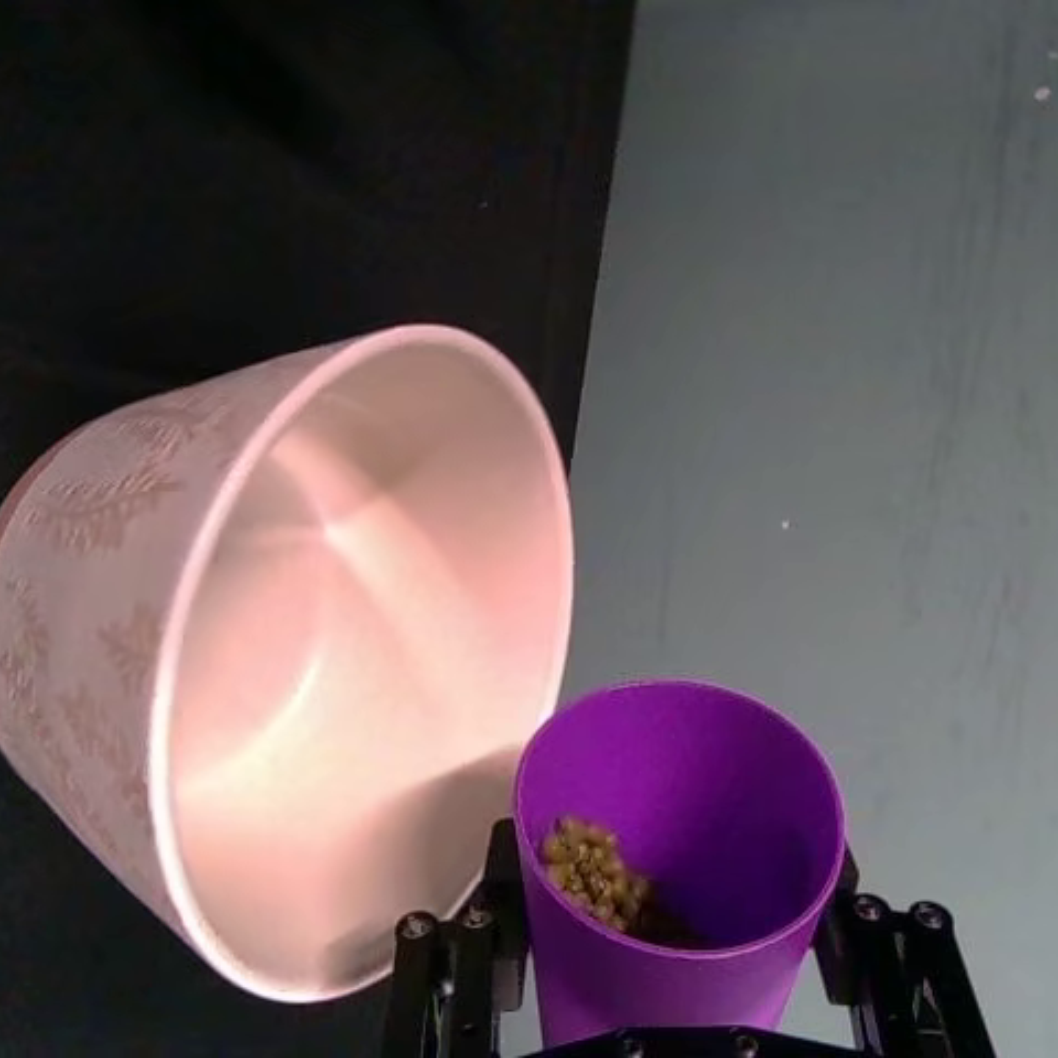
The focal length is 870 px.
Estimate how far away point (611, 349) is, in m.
0.710
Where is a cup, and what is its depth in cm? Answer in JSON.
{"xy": [717, 794], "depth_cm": 15.6}
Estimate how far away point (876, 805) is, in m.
0.568
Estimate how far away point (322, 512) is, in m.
0.237
